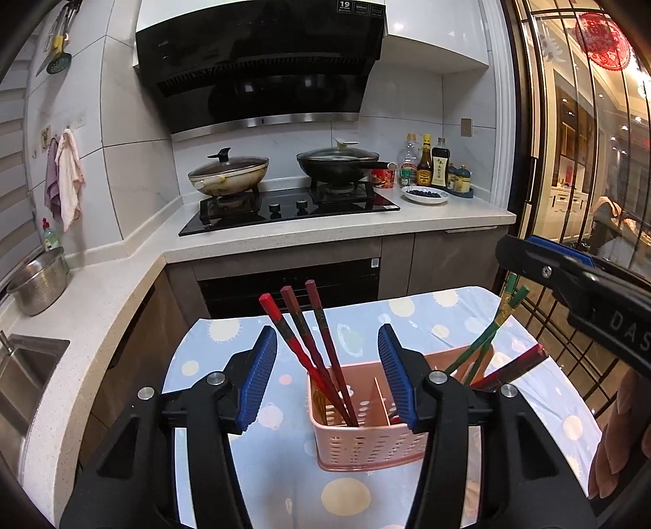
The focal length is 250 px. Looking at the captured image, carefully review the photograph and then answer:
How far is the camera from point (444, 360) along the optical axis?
0.214 m

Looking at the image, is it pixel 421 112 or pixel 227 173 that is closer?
pixel 227 173

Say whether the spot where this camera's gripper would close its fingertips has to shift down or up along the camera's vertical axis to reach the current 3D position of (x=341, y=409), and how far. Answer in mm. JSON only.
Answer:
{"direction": "down", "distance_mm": 102}

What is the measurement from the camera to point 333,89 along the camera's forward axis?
0.891 metres

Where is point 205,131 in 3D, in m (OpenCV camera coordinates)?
(-0.550, -0.607, 0.934)

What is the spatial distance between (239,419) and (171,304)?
76.1cm

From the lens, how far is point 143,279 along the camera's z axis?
0.499 metres

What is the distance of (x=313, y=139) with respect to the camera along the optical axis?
110.5 cm

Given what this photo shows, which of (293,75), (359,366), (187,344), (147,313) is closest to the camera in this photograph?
(359,366)

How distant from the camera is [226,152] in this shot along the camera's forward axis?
0.802 meters

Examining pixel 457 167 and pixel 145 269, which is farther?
pixel 457 167

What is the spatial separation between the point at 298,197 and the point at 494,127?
3.089 ft

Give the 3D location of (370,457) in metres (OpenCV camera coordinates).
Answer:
(0.046, 0.201, 0.200)

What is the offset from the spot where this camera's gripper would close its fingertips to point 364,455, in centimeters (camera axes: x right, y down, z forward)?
(3.8, 15.0, 6.0)

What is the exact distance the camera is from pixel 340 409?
208 millimetres

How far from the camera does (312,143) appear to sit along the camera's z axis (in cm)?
111.1

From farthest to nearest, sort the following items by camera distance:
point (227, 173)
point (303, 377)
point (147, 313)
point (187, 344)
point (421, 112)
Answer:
point (421, 112)
point (227, 173)
point (147, 313)
point (187, 344)
point (303, 377)

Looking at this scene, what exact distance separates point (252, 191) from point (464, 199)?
0.950 metres

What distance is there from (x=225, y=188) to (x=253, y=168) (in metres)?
0.119

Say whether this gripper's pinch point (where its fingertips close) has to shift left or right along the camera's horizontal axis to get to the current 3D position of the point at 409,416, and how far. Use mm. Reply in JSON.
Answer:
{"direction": "right", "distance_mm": 27}

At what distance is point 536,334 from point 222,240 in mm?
1315

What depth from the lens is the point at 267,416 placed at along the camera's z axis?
0.941ft

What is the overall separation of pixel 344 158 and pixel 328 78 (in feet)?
1.366

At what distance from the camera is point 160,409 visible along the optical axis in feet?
0.199

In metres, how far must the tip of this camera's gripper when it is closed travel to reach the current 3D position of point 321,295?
0.702

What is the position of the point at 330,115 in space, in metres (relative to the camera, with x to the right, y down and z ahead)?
(0.022, -0.686, 1.014)

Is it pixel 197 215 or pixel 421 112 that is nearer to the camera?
pixel 197 215
